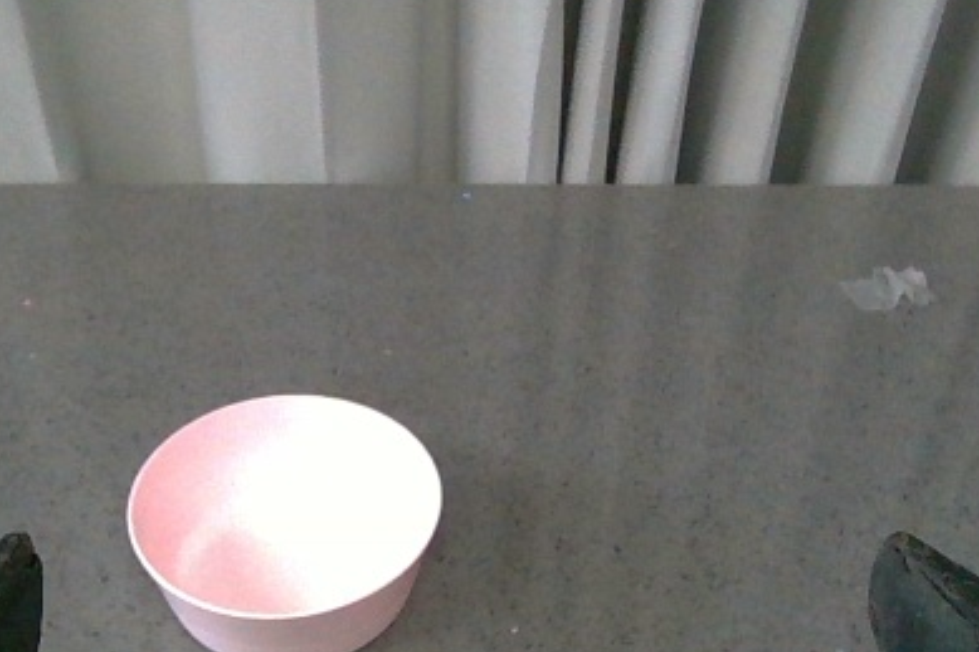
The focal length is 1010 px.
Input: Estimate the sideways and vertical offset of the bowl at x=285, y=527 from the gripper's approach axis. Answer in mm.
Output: left: 47 mm, down: 218 mm
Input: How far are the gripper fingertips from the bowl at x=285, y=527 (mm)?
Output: 340 mm
